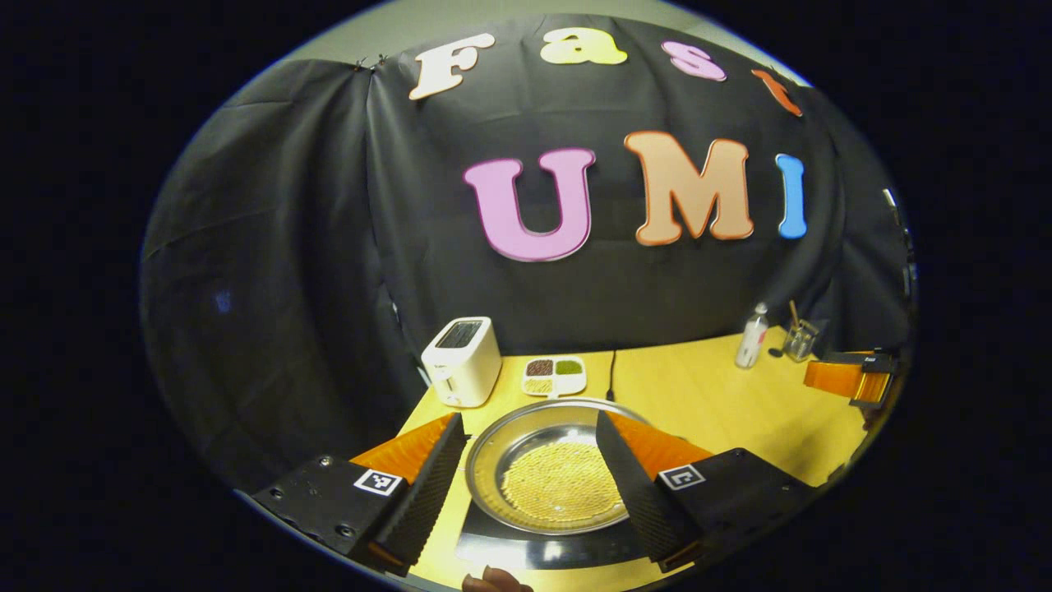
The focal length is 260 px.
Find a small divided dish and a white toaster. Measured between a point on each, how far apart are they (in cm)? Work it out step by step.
Small divided dish: pixel (553, 375), depth ≈ 62.4 cm
White toaster: pixel (462, 360), depth ≈ 49.8 cm
Gap across the image ≈ 20.8 cm
Depth gap = 62.4 - 49.8 = 12.6 cm
Straight-line distance = √(gap across the image² + depth gap²) = √(20.8² + 12.6²) = 24.3 cm
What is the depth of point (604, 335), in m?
0.684
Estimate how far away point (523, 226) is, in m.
0.572
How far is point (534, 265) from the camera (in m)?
0.613
